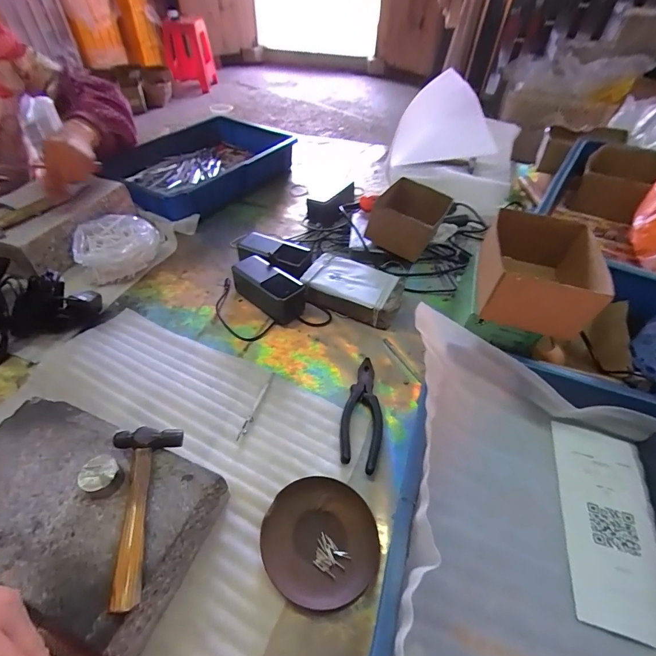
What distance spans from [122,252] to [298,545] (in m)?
0.54

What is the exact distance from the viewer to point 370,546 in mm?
355

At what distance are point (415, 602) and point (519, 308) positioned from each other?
1.051ft

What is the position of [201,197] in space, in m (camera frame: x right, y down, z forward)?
(-0.278, -0.282, 0.783)

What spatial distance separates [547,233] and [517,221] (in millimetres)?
43

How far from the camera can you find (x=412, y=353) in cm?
55.2

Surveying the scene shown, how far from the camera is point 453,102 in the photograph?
2.592 ft

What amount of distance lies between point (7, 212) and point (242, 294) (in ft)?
1.52

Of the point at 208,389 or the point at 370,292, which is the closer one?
the point at 208,389

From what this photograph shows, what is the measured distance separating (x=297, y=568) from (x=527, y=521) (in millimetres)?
244

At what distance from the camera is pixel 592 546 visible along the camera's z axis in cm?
37.0

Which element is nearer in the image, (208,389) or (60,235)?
(208,389)

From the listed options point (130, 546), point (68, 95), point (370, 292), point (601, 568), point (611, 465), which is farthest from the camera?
point (68, 95)

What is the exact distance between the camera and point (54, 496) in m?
0.32

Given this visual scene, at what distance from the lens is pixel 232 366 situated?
1.672 ft

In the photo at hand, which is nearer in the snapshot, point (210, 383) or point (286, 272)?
point (210, 383)

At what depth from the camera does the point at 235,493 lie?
1.268 feet

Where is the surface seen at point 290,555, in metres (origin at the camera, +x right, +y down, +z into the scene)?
(-0.038, 0.224, 0.341)

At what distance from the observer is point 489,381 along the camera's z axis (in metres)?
0.46

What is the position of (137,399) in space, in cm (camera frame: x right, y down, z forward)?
(-25.1, 9.5, 45.4)

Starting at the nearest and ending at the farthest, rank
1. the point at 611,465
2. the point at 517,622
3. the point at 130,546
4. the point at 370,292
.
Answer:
the point at 130,546 → the point at 517,622 → the point at 611,465 → the point at 370,292

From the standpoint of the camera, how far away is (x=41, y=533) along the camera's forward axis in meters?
0.30

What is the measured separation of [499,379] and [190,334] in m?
0.45
